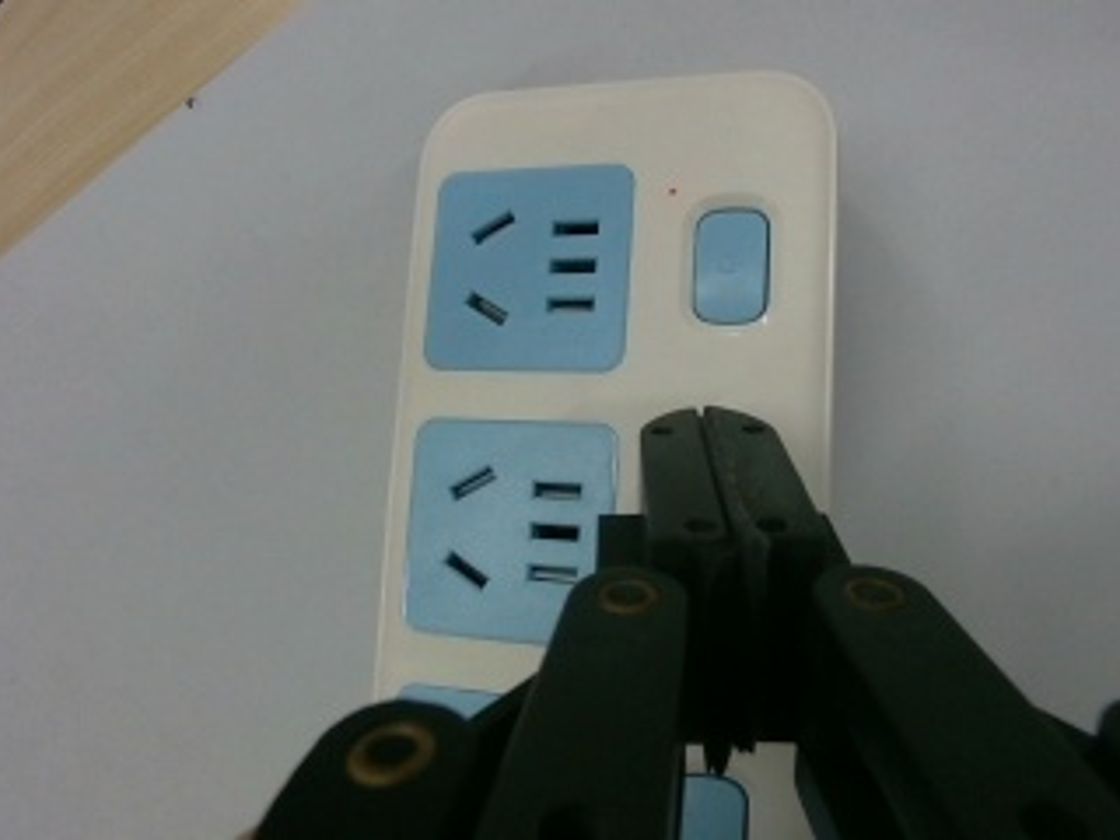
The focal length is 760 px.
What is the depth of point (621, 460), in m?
0.12
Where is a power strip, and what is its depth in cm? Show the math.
Location: (628, 208)
Edge pixels: (399, 383), (830, 399)
Span in the image = sqrt((830 - 399)^2 + (399 - 383)^2) = 431 px
Real span: about 7.0 cm
Distance from the camera = focal length * real span / span in the image = 760 * 7.0 / 431 = 12.3 cm
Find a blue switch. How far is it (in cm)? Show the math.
Location: (729, 246)
Edge pixels: (731, 211), (731, 323)
Span in the image = 323 - 211 = 112 px
Real span: about 1.8 cm
Distance from the camera = focal length * real span / span in the image = 760 * 1.8 / 112 = 12.2 cm
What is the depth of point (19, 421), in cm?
18.4
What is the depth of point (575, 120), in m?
0.13
